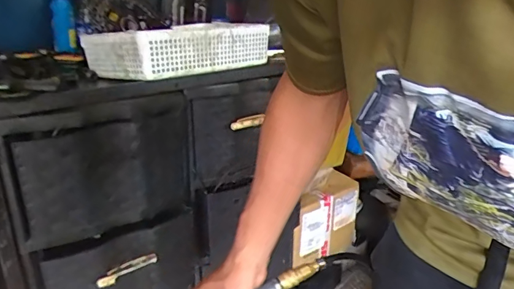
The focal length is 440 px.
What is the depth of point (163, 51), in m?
0.880
